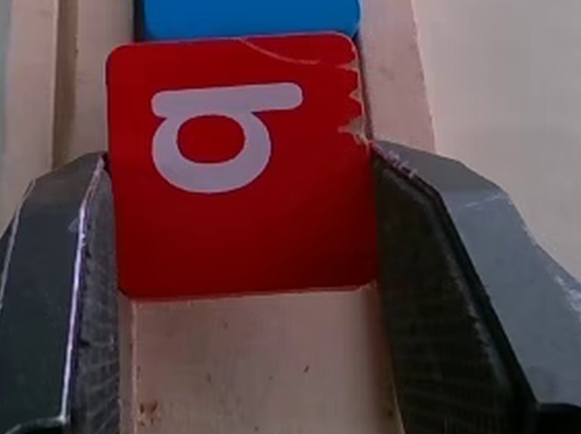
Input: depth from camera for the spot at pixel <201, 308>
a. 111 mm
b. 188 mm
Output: a.
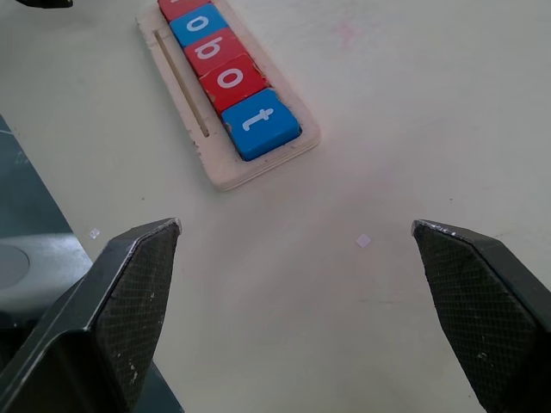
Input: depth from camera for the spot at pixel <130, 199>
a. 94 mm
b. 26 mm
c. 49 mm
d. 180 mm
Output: d.
